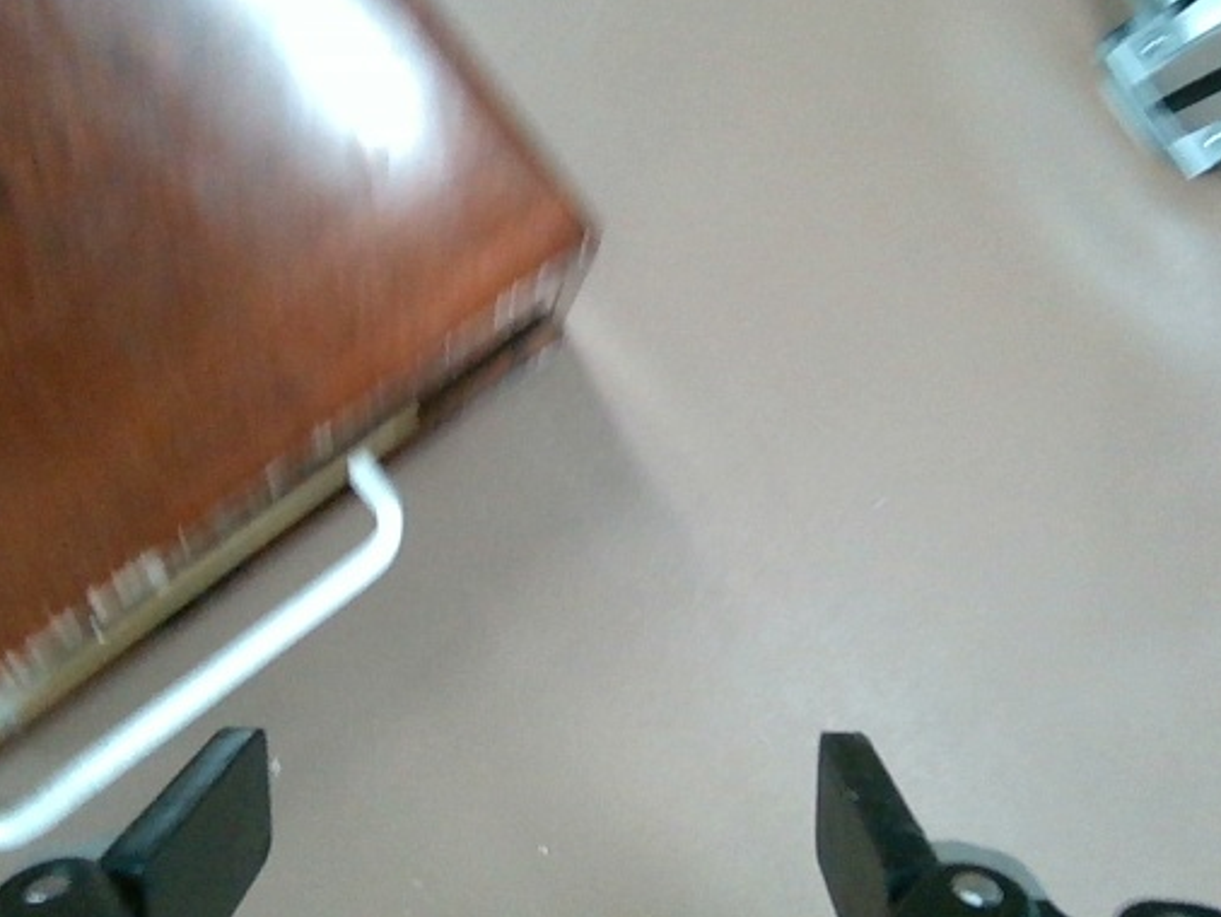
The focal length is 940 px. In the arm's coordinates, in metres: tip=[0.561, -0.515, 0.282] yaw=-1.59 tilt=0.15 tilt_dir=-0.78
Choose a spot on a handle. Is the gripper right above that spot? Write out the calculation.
Handle: at (129, 749)
Where the gripper would land: (519, 571)
Gap right in the picture: about -0.122 m
Gap up in the picture: about -0.032 m
Picture right, in the arm's axes = (cos(yaw), sin(yaw)) = (cos(-1.59), sin(-1.59)) = (-0.019, -1.000)
Picture up, in the arm's axes = (-sin(yaw), cos(yaw)) = (1.000, -0.019)
Move = gap right * picture right + gap up * picture up = -0.122 * (-0.019, -1.000) + (-0.032) * (1.000, -0.019) = (-0.030, 0.123) m
Target = tip + move = (0.561, -0.515) + (-0.030, 0.123) = (0.531, -0.392) m
Distance to move = sqrt((-0.030)^2 + 0.123^2) = 0.127 m
Lined up (within 0.02 m)? 0.127 >= 0.02, so no
